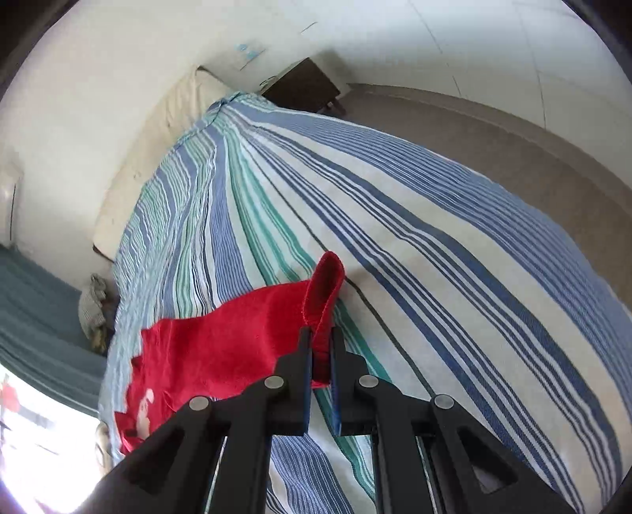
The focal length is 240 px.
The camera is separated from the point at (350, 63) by 1075 mm.
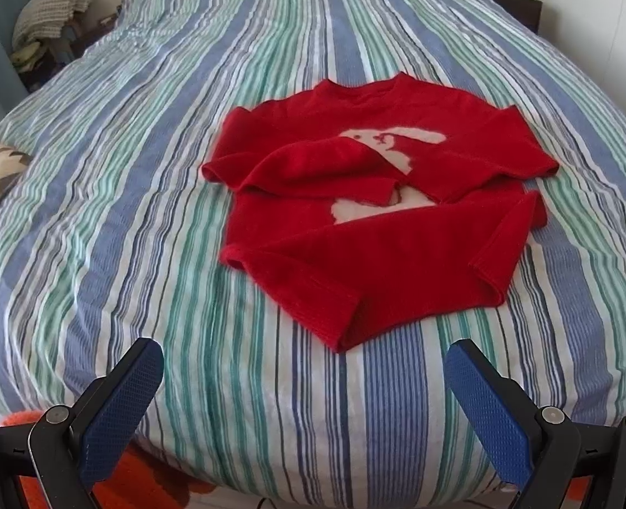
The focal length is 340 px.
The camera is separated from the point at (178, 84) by 625 mm.
